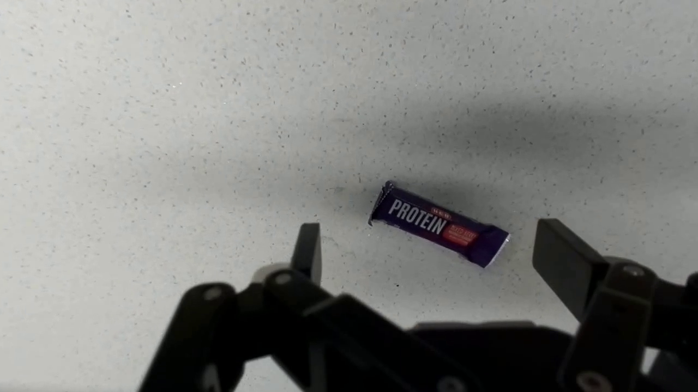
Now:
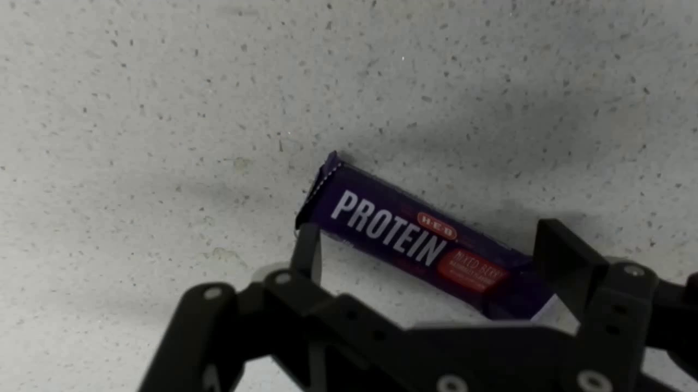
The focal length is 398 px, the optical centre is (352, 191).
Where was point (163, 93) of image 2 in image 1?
[301, 158]
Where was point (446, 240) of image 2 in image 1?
[446, 220]
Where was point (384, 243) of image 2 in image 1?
[415, 224]
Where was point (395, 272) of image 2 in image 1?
[419, 241]
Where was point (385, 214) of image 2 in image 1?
[415, 209]
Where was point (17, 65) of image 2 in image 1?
[227, 150]
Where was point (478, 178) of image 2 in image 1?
[459, 188]
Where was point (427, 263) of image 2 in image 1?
[437, 233]
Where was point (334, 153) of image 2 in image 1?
[388, 182]
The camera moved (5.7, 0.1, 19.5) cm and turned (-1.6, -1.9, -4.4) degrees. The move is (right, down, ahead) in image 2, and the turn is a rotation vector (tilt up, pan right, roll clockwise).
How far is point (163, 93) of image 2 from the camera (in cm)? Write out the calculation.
In image 1: (301, 158)
Lens distortion: small
Without the rotation = (301, 158) rotated by (1.6, 1.9, 4.4) degrees = (317, 144)
Disparity in x = 317 - 163 = 154 px
Pixels from centre = 317 - 352 = -35 px
Depth = (focal length × move right - pixels from centre × move ahead) / disparity = (398 × 5.7 - (-35) × 19.5) / 154 = (2268.6 - (-682.5)) / 154 = 2951.1 / 154 = 19.2 cm
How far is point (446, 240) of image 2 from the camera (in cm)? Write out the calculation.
In image 1: (446, 220)
Lens distortion: small
Without the rotation = (446, 220) rotated by (1.6, 1.9, 4.4) degrees = (458, 217)
Disparity in y = 217 - 240 = -23 px
Pixels from centre = 217 - 191 = 26 px
Depth = (focal length × move down - pixels from centre × move ahead) / disparity = (398 × 0.1 - 26 × 19.5) / (-23) = (39.8 - 507) / (-23) = -467.2 / (-23) = 20.3 cm
